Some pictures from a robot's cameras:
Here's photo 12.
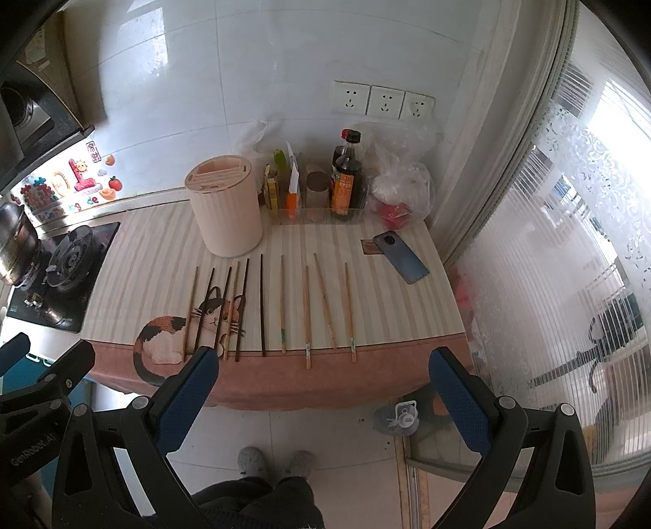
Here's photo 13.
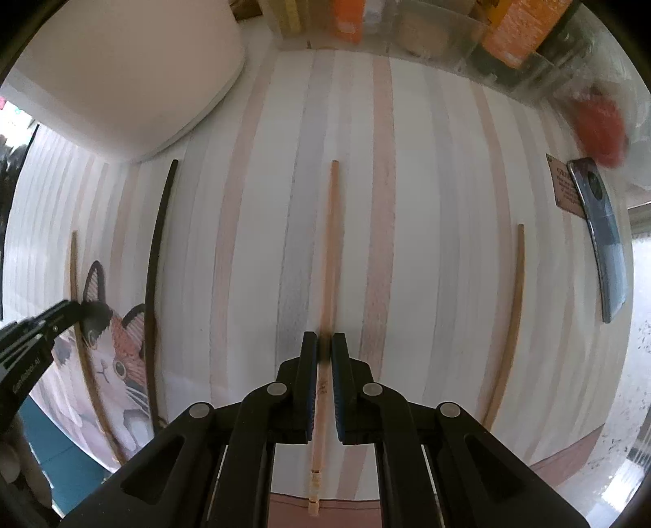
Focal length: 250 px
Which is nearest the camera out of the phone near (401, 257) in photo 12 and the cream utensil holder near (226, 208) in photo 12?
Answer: the cream utensil holder
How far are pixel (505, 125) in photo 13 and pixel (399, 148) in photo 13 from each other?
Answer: 0.110 meters
